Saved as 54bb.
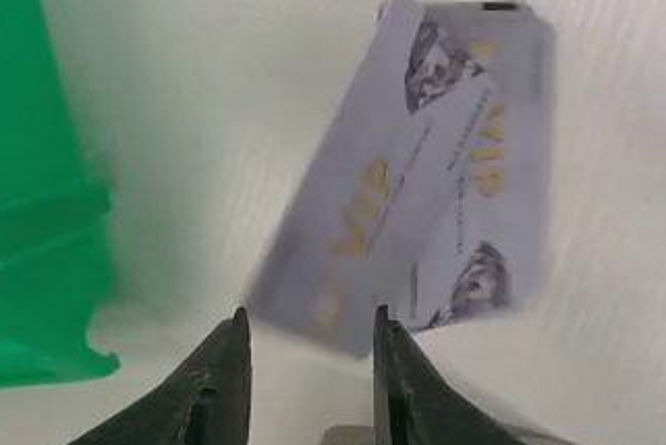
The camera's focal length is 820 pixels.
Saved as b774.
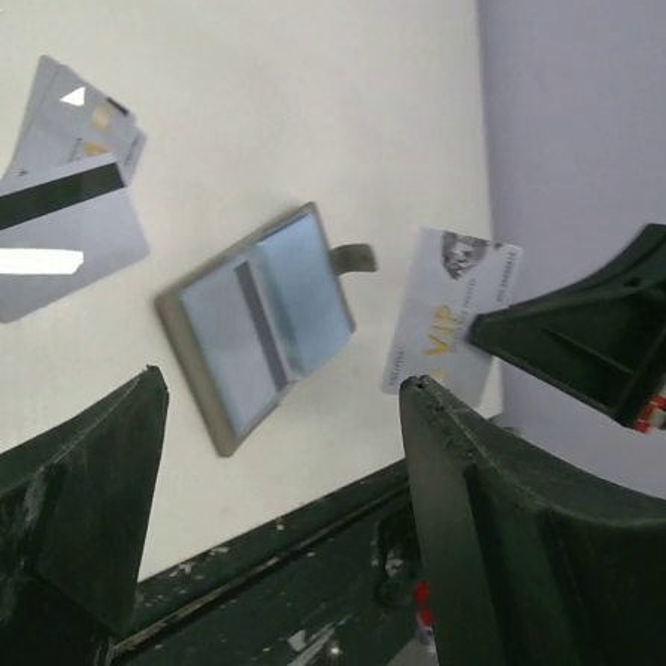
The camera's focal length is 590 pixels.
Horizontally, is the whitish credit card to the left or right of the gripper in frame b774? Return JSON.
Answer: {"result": "right"}
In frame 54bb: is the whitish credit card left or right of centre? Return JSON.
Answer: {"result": "right"}
